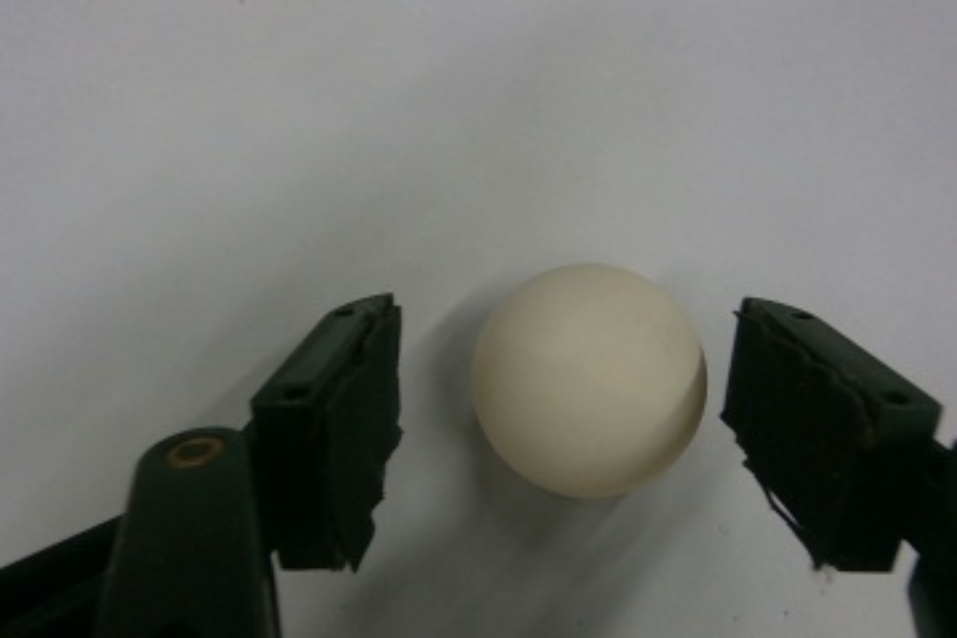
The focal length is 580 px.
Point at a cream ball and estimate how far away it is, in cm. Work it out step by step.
Pixel: (588, 381)
Edge pixels: (471, 381), (705, 381)
Apparent size = 705 - 471 = 234 px
Physical size ≈ 3.7 cm
Depth = focal length * physical size / apparent size = 580 * 3.7 / 234 = 9.2 cm
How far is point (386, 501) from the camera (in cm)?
11.2
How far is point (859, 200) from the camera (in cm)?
14.0
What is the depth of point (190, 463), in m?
0.061
